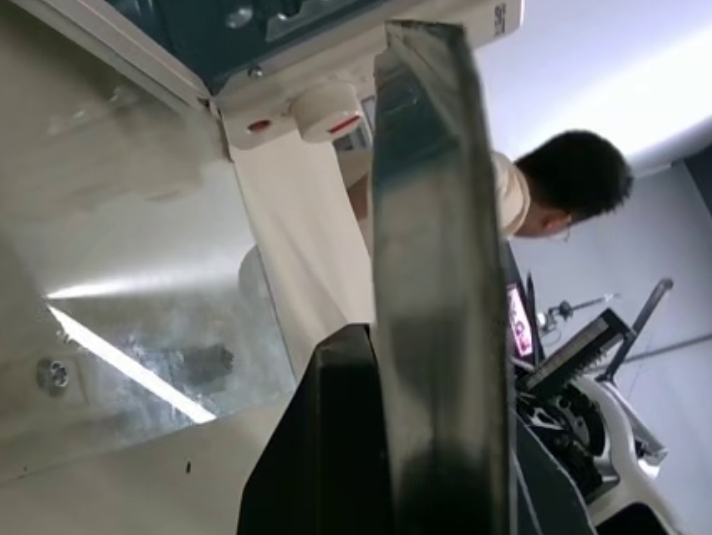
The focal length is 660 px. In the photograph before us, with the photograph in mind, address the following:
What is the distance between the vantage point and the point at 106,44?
0.719 ft

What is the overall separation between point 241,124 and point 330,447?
29.8cm

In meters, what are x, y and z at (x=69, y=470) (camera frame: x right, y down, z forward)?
(-0.070, 0.050, 0.156)

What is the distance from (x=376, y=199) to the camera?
6.8 centimetres

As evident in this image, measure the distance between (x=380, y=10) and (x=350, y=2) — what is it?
19 mm

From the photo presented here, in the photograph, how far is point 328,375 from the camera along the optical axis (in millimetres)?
76

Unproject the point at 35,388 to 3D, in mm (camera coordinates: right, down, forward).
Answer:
(-77, 29, 154)

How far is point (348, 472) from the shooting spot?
66 millimetres

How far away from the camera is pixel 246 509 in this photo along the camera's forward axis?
65 millimetres

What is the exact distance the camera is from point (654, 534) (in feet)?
0.669

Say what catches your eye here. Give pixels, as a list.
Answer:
- person [570,178]

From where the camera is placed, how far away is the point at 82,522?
0.155m

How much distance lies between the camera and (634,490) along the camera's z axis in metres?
0.212

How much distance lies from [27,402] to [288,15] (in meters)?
0.248
